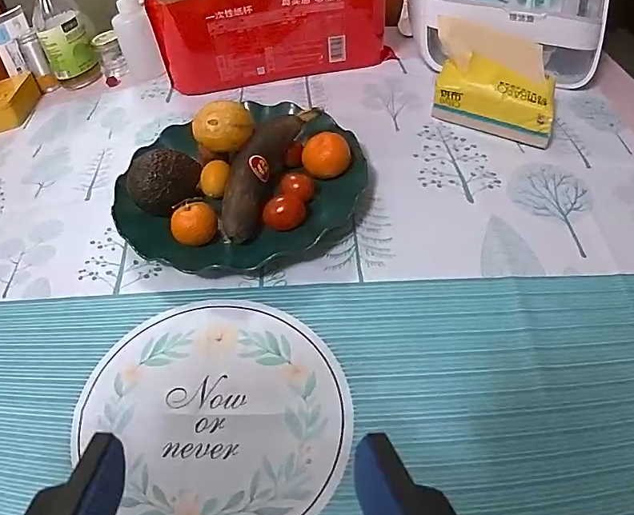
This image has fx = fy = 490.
Give the depth of the spot at pixel (397, 134) relative to the camera.
A. 1.93 m
B. 1.00 m
C. 0.52 m
D. 3.74 m
Answer: C
Guess how far the spot at pixel (30, 26) is from the lens.
A. 0.20 m
B. 0.30 m
C. 0.44 m
D. 0.66 m
Answer: D
In this image, which is closer: the spot at pixel (49, 480) or the spot at pixel (414, 494)?
A. the spot at pixel (49, 480)
B. the spot at pixel (414, 494)
Answer: B
The spot at pixel (189, 149) is less than 0.2 m from camera, true?
A. No
B. Yes
Answer: A
Can you tell how far the spot at pixel (323, 369) is from the camera?
A. 0.34 m
B. 0.71 m
C. 1.49 m
Answer: A
